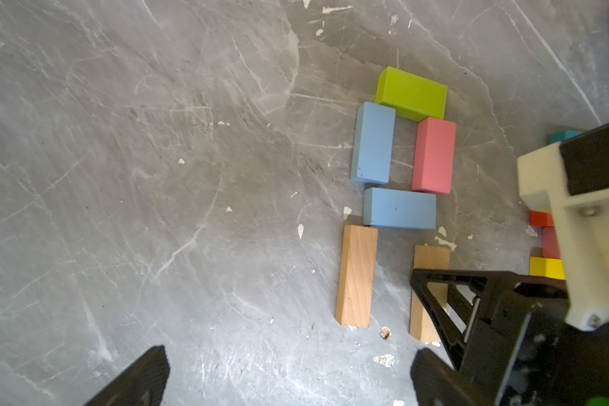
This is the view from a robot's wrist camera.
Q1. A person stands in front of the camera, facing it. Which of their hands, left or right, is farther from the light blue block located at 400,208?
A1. Right

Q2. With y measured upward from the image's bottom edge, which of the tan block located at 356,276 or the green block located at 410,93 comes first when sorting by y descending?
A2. The green block

